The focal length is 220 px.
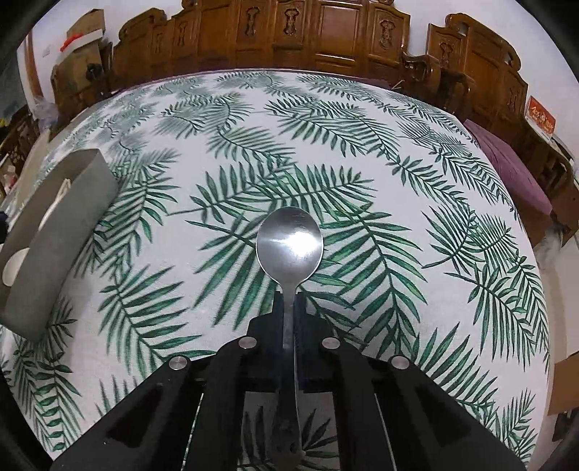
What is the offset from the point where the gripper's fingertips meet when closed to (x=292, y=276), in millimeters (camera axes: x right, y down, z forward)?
(1, -17, 6)

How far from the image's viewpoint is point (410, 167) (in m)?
0.218

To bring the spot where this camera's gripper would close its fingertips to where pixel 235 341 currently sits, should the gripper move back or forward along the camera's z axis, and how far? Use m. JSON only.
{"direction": "back", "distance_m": 0.050}

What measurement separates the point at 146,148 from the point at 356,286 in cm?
30.4

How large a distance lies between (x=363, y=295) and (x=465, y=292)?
9.5 cm

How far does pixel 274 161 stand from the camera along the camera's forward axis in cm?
21.1

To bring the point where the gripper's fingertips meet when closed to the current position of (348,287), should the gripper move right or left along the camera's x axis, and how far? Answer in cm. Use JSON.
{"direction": "right", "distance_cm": 3.8}

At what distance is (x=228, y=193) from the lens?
0.606 feet

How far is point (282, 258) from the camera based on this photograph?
14.0 cm

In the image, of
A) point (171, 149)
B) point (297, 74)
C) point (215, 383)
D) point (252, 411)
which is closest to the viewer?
point (215, 383)

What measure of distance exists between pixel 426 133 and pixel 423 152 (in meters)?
0.080

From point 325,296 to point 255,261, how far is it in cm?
5.2

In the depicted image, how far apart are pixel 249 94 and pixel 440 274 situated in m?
0.403

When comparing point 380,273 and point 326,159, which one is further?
point 326,159

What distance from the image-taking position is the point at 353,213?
0.175 m

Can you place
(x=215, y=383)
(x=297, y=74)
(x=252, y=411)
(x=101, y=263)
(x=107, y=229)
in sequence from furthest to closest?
1. (x=297, y=74)
2. (x=107, y=229)
3. (x=101, y=263)
4. (x=252, y=411)
5. (x=215, y=383)

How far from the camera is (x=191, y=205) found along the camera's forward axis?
17.7 centimetres

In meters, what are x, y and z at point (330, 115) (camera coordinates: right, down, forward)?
(0.061, -0.187, 0.281)

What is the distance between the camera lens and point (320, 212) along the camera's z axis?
175mm

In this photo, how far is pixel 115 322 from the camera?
0.117 meters

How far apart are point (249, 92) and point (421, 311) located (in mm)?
426

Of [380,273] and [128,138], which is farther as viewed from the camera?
[128,138]

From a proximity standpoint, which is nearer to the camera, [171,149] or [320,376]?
[320,376]

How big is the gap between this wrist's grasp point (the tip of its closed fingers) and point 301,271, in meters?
0.023

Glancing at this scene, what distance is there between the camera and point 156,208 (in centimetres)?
17.6

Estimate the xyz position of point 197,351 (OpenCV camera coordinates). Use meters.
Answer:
(-0.054, 0.063, 0.113)

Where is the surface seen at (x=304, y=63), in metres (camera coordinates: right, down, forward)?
(0.084, -0.915, 0.853)
